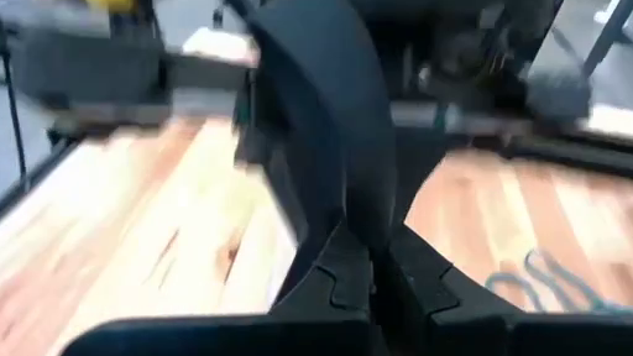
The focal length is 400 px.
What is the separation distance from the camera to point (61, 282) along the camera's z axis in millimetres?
289

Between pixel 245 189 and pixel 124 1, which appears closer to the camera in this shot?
pixel 124 1

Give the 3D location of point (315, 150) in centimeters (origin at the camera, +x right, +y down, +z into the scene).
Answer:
(0.0, -0.7, 10.5)

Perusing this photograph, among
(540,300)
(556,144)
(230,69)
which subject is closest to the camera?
(230,69)

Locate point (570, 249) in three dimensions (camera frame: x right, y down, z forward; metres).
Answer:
(0.238, 0.067, 0.363)

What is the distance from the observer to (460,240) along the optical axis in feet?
1.18

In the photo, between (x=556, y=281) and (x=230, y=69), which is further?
(x=556, y=281)

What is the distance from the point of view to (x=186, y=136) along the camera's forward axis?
42.7 cm

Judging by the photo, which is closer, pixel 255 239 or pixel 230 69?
pixel 230 69

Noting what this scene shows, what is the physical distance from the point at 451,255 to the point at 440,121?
0.24 meters

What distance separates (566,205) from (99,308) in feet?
1.43

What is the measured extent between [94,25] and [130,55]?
0.01 meters

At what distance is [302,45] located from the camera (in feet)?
0.28

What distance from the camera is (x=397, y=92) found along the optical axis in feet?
0.43

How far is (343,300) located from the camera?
63 millimetres

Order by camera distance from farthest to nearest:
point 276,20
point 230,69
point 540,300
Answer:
point 540,300 → point 230,69 → point 276,20

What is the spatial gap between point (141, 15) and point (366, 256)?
0.09 meters

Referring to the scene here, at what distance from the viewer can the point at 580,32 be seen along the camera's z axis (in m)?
2.91

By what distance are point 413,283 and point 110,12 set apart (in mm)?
98

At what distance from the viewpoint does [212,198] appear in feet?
1.20

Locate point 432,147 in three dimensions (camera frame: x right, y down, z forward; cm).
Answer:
(3.7, -1.0, 12.7)

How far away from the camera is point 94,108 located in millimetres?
104
